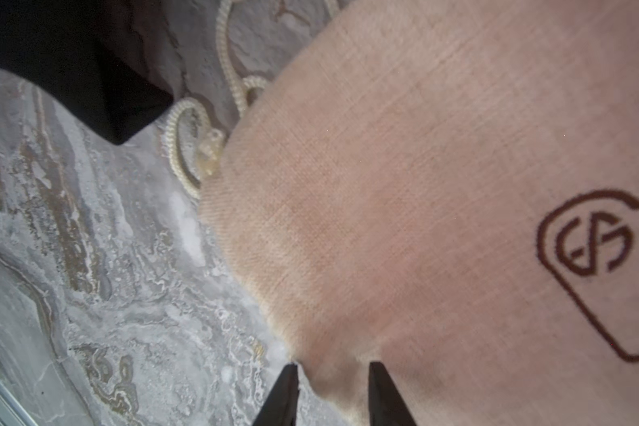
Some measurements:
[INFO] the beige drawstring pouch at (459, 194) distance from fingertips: 7.3 cm.
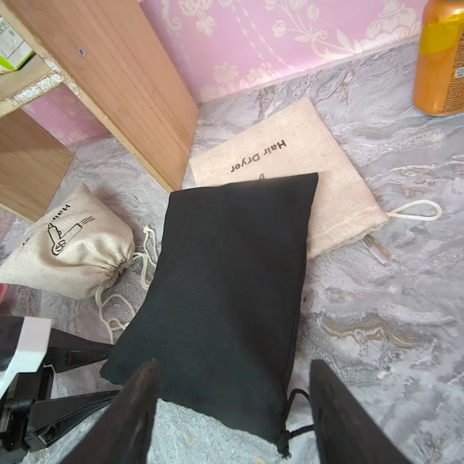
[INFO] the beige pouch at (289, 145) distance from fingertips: 33.6 cm.
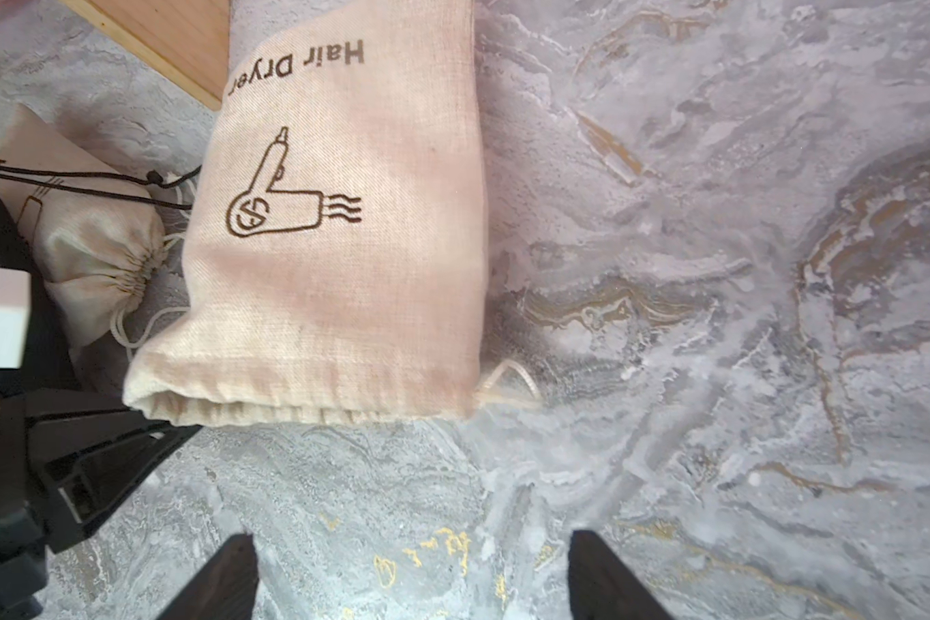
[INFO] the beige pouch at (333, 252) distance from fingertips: 14.7 cm.
